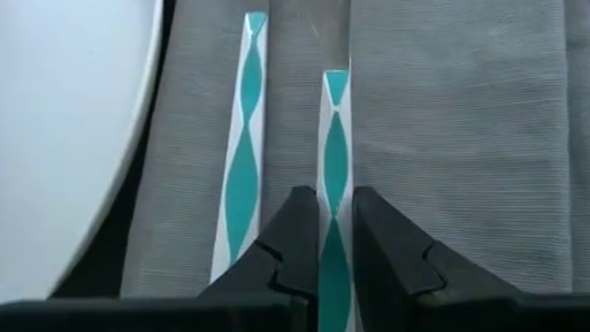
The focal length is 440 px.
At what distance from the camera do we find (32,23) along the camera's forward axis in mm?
144

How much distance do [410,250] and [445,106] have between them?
0.054 m

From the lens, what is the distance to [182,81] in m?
0.126

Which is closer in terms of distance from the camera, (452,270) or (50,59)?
(452,270)

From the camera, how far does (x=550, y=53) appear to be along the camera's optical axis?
0.370ft

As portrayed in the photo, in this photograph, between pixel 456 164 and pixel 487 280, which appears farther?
pixel 456 164

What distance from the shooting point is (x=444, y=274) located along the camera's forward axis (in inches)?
2.56

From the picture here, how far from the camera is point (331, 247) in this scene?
103 mm

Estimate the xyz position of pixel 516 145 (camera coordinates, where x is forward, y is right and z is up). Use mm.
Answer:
(108, 55, 5)

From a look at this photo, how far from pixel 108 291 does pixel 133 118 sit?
0.050 meters

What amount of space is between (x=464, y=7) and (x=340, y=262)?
0.080m

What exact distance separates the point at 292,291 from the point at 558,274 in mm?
75

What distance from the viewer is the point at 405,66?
11.9 centimetres

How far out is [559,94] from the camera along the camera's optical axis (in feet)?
0.361

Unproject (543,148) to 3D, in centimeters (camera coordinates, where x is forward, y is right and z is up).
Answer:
(10.7, 6.2, 0.4)

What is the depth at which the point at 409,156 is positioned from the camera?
11.1 cm

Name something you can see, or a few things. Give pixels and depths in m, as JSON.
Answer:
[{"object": "fork", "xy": [243, 125], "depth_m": 0.116}]
